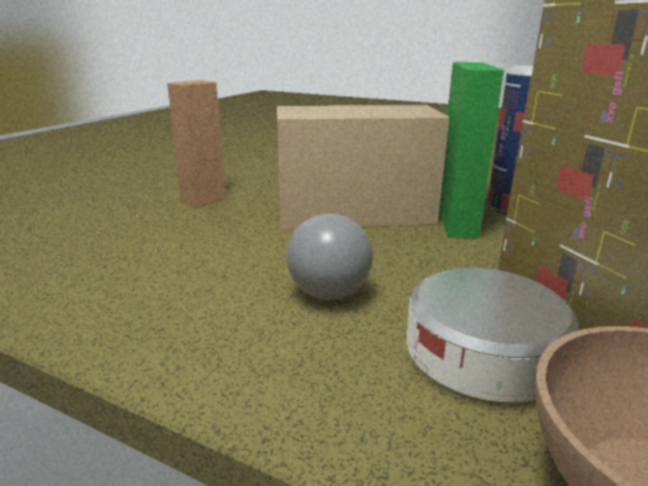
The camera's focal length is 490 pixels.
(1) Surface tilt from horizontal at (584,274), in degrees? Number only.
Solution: 90
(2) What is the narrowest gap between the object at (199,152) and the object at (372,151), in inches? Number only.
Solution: 2.4
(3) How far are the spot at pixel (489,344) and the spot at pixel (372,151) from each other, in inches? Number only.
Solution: 9.1
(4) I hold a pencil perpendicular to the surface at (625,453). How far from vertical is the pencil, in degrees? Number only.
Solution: 0
